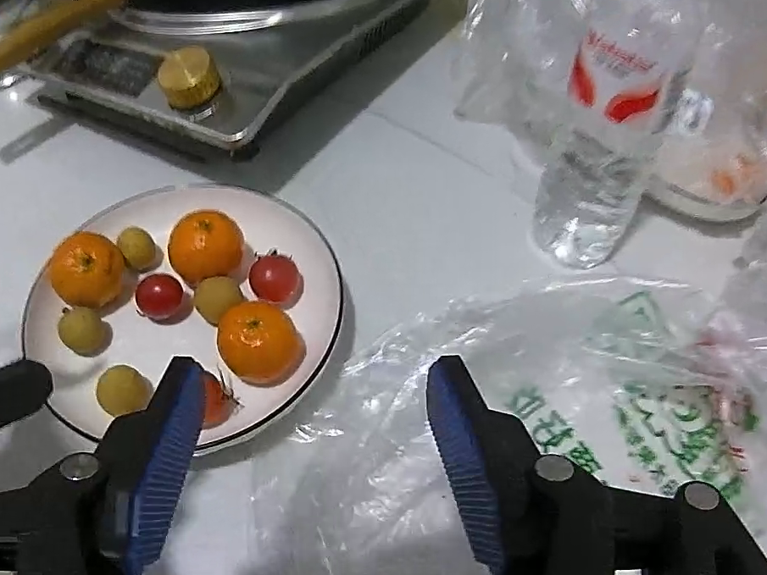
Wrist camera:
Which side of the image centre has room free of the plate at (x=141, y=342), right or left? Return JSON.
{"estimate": "right"}

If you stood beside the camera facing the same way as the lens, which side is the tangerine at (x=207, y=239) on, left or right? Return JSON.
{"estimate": "left"}

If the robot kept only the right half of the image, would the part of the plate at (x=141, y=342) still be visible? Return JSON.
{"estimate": "no"}

